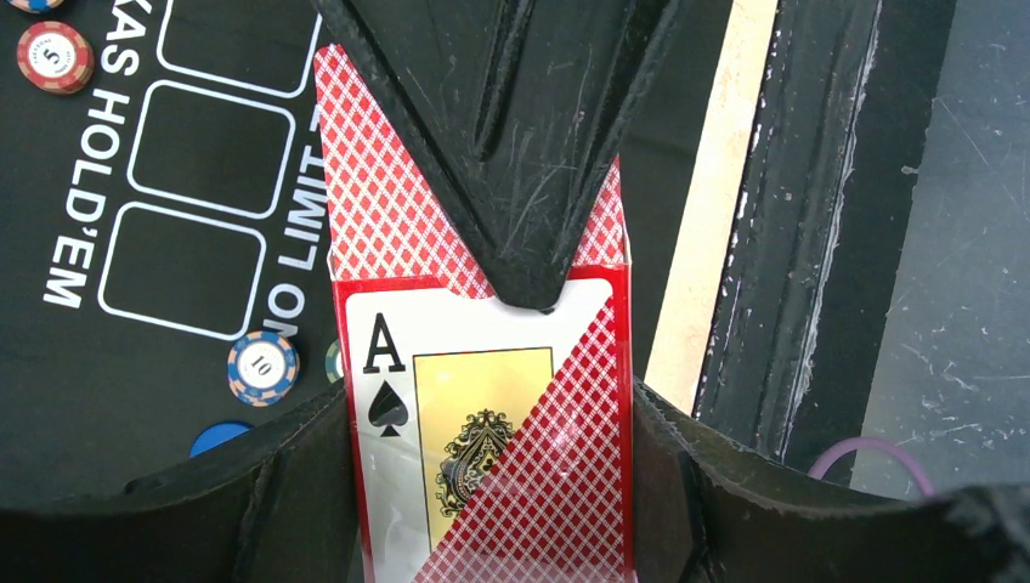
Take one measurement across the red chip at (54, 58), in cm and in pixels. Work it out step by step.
True size ≈ 4.0 cm
Opposite edges: (34, 84), (76, 32)
Apparent size = √((76 − 34)² + (84 − 32)²) = 67 px
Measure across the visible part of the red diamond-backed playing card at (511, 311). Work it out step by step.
True size ≈ 6.3 cm
Opposite edges: (338, 323), (627, 303)
Apparent size = √((627 − 338)² + (323 − 303)²) = 290 px
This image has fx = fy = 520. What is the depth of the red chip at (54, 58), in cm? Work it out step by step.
Distance = focal length × true size ÷ apparent size = 520 × 4.0 ÷ 67 = 31.0 cm
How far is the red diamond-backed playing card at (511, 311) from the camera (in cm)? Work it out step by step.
Distance = focal length × true size ÷ apparent size = 520 × 6.3 ÷ 290 = 11.3 cm
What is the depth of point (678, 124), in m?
0.340
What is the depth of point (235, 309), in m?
0.326
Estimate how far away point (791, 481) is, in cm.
7.9
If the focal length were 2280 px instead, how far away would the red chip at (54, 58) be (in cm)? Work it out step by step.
Distance = focal length × true size ÷ apparent size = 2280 × 4.0 ÷ 67 = 136.1 cm
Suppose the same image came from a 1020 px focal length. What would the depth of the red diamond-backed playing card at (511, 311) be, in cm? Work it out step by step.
Distance = focal length × true size ÷ apparent size = 1020 × 6.3 ÷ 290 = 22.2 cm
